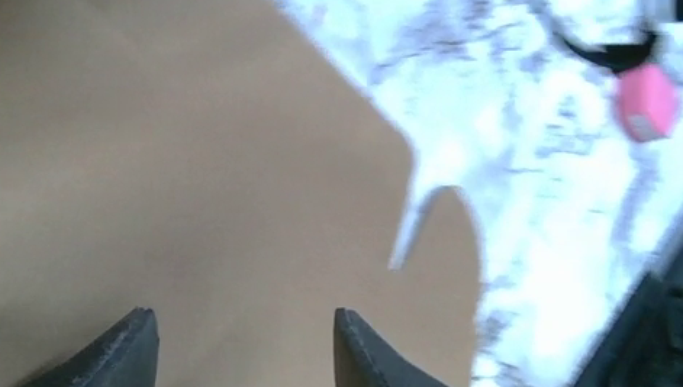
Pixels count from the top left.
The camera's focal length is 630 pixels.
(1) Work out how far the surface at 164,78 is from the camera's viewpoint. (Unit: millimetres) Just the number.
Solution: 217
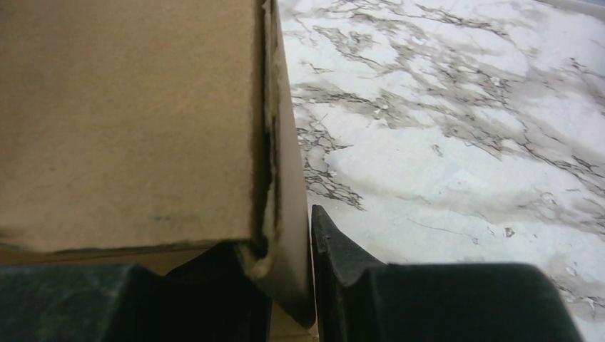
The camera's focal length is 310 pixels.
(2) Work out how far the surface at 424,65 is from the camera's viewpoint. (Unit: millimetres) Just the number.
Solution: 302
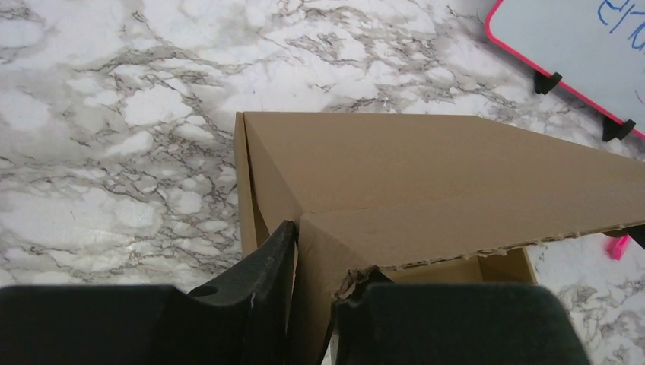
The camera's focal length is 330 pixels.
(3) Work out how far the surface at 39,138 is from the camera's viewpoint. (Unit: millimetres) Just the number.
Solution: 275
